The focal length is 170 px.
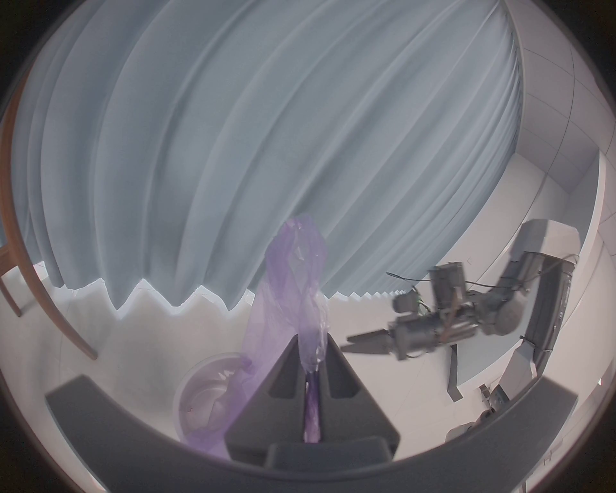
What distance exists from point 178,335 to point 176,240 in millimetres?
306

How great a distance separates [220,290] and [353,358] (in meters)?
0.674

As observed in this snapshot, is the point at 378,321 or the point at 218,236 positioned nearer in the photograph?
the point at 218,236

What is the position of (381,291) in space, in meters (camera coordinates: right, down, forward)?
(0.644, 0.383, 1.343)

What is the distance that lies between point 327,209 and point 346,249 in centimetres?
23.6

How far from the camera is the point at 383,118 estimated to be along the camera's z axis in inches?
14.33

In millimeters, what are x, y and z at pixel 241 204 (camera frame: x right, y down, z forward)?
(-166, -106, 391)

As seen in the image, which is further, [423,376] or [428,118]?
[423,376]

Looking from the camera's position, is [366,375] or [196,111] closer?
[196,111]

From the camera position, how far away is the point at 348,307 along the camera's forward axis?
3.296 ft

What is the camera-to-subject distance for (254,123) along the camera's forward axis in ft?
0.892

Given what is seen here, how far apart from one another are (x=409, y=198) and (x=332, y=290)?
60.8cm

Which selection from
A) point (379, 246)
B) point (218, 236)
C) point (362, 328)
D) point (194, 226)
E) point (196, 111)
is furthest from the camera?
point (362, 328)

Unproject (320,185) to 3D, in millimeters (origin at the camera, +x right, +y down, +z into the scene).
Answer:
(37, -179, 461)

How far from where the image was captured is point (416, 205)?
0.693 meters

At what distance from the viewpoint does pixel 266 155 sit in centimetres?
34.3

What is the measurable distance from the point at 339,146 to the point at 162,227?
498 mm

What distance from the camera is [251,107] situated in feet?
0.754

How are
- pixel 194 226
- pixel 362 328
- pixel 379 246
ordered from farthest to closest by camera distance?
pixel 362 328
pixel 379 246
pixel 194 226

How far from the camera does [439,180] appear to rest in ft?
2.118

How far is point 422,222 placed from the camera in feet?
2.772

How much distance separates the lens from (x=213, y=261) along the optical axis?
470mm

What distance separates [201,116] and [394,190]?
0.611m
